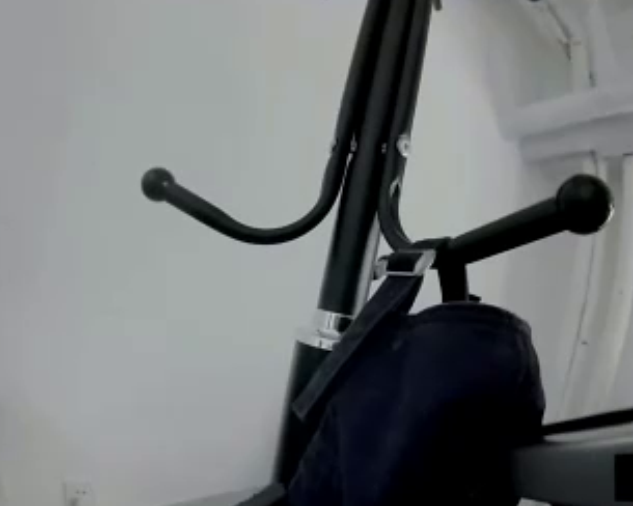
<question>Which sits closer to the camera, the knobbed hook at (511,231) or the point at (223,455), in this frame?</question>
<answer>the knobbed hook at (511,231)</answer>
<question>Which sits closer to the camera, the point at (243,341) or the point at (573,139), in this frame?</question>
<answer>the point at (243,341)</answer>
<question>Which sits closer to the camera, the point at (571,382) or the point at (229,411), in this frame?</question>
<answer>the point at (229,411)</answer>
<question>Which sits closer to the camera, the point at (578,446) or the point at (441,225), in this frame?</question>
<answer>the point at (578,446)</answer>
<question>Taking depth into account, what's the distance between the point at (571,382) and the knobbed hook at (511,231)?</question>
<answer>142.4 cm</answer>
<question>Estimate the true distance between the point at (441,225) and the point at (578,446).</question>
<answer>112.8 cm</answer>
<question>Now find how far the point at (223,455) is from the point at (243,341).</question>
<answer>33.4 cm</answer>
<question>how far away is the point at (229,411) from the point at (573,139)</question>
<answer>181.2 cm</answer>
